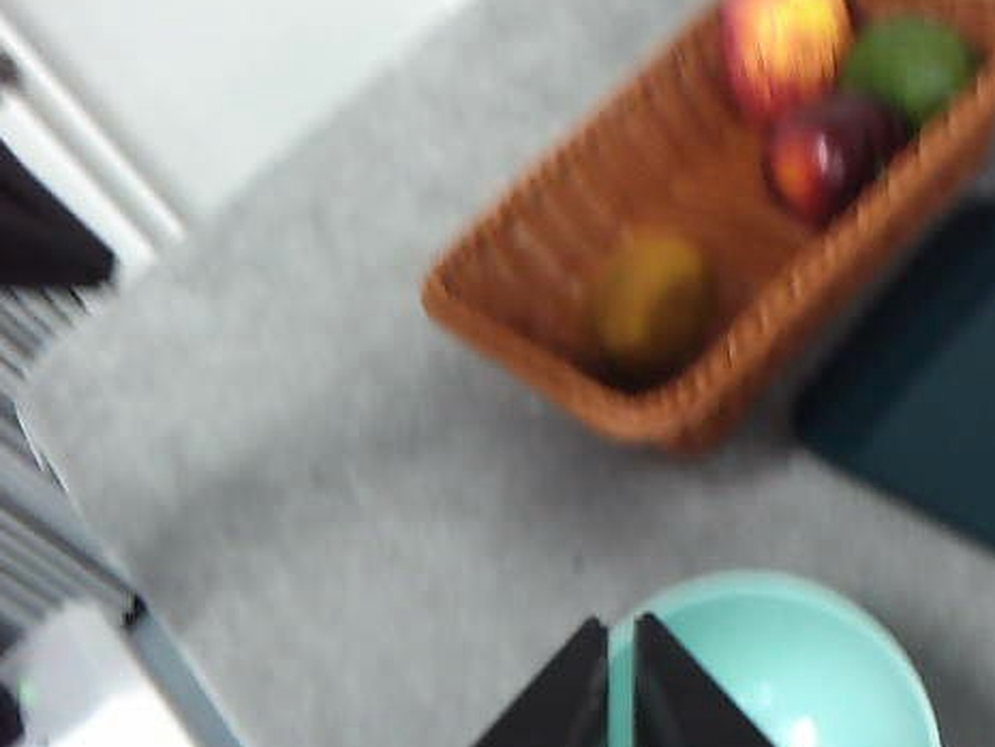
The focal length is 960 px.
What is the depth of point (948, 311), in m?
0.44
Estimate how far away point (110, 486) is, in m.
0.57
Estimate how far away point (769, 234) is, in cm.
50.0
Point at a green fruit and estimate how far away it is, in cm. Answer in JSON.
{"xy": [910, 63], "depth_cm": 45.5}
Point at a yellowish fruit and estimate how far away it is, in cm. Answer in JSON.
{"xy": [653, 300], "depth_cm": 44.2}
